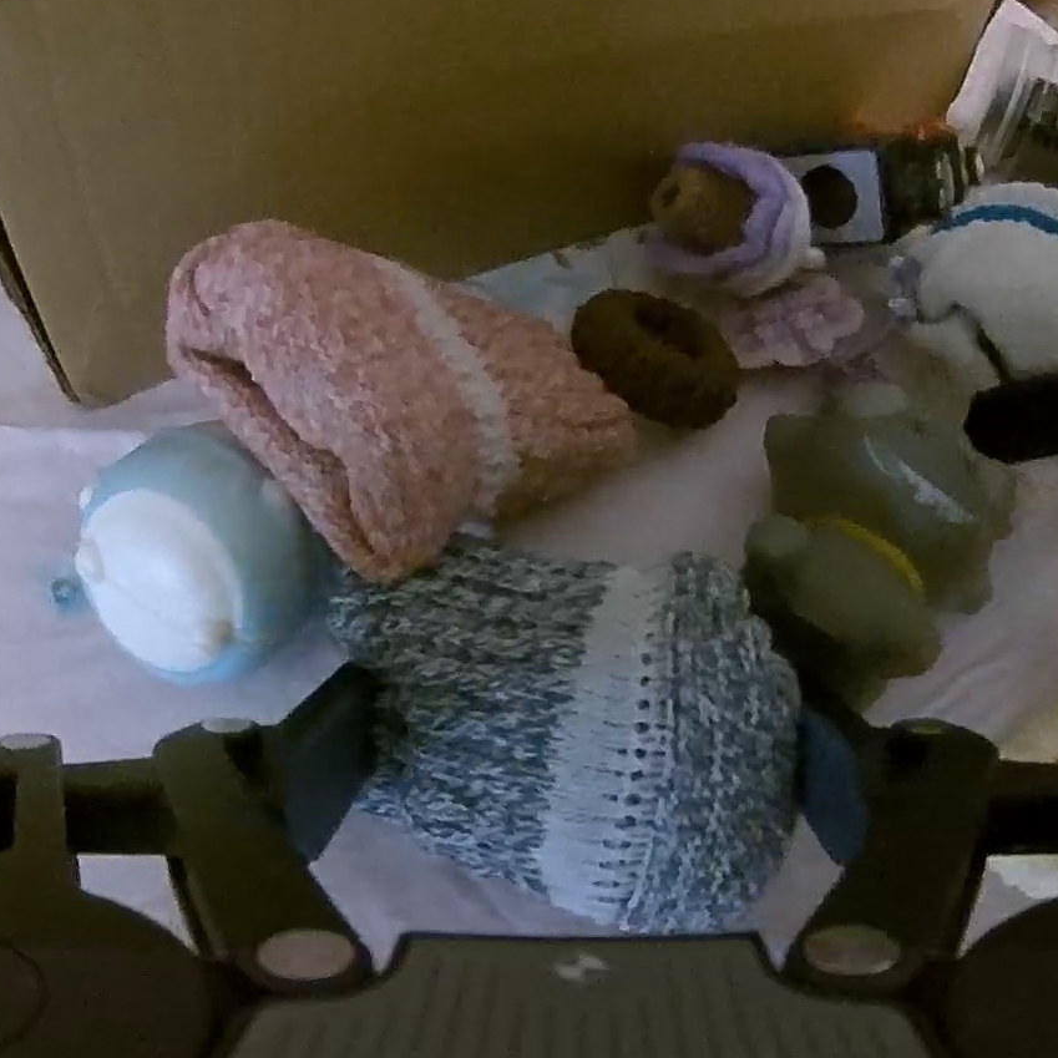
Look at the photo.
If every pixel's x is replaced by image width minus x, does the pink knitted roll at (x=405, y=406) then sit to the right or left of the brown scrunchie at (x=662, y=357)?
right

If a slot were just wide enough for the brown scrunchie at (x=662, y=357) to pass through, could the cardboard box at (x=454, y=80) pass through it too?
no

Which would use up more space in a suitcase: the cardboard box at (x=454, y=80) or the brown scrunchie at (x=662, y=357)?
the cardboard box

Claim one: the pink knitted roll at (x=405, y=406) sits left of the brown scrunchie at (x=662, y=357). Claim two: the pink knitted roll at (x=405, y=406) sits right of the brown scrunchie at (x=662, y=357). Which claim is true, the first claim or the second claim?
the first claim

